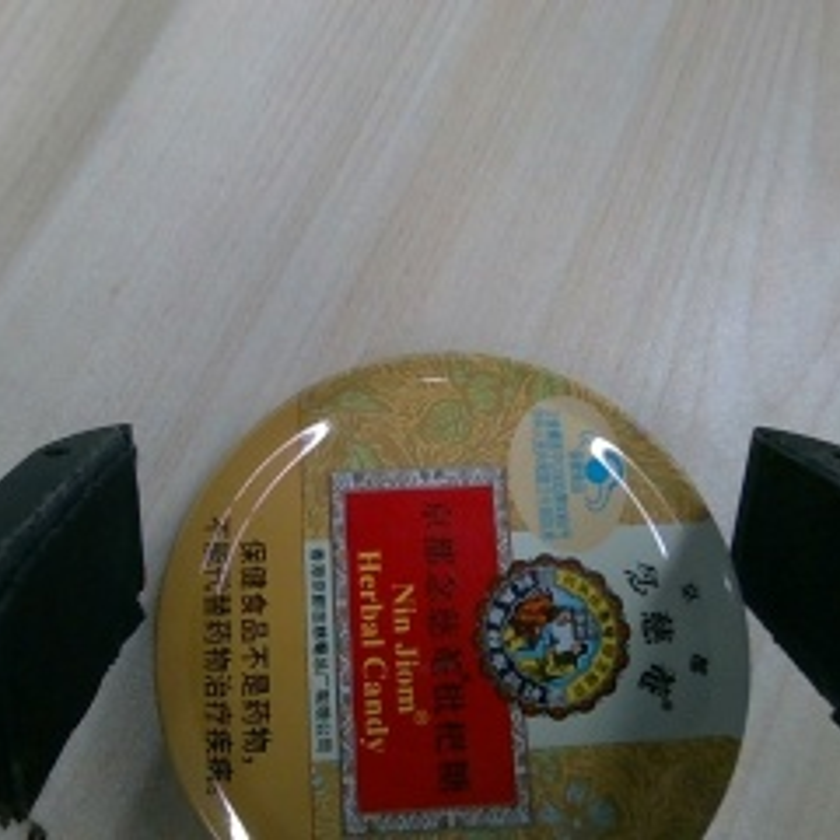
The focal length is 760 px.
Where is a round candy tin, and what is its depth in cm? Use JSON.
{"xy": [449, 670], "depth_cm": 8.8}
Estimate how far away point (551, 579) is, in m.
0.091
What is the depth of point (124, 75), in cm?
13.0
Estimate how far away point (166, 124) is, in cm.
12.9
